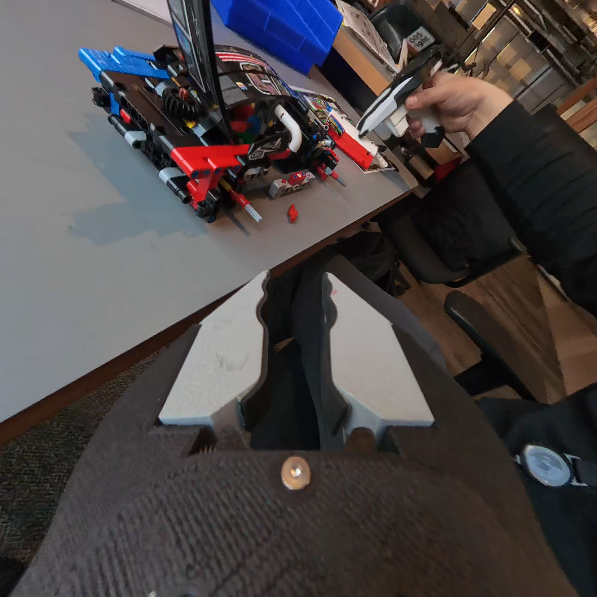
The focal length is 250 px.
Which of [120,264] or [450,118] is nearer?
[120,264]

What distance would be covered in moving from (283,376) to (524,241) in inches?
17.00

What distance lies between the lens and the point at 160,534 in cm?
4.2

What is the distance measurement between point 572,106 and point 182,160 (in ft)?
21.281

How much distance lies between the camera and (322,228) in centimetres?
26.4

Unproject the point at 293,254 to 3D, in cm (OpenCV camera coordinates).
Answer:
(-0.4, -3.8, 21.8)

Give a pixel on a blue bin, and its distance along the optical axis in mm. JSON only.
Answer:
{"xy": [284, 29], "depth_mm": 426}

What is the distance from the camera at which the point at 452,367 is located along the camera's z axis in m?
1.537

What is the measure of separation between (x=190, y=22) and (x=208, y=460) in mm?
182

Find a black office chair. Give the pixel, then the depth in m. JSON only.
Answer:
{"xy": [452, 242], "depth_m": 1.026}

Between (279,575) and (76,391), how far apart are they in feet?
0.407

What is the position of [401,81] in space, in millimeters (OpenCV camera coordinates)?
(165, -346, 399)

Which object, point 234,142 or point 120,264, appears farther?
point 234,142

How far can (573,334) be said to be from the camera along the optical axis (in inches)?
121.12

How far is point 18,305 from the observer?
106 millimetres

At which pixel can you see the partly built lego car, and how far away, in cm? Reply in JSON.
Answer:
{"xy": [200, 129], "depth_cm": 16.0}

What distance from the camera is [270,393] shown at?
0.400 meters

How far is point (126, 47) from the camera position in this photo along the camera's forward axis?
236 mm

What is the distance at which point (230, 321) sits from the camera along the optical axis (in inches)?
3.73

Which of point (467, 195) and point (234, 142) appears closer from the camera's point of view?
point (234, 142)

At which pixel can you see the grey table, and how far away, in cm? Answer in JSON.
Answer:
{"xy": [64, 258], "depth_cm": 12.3}
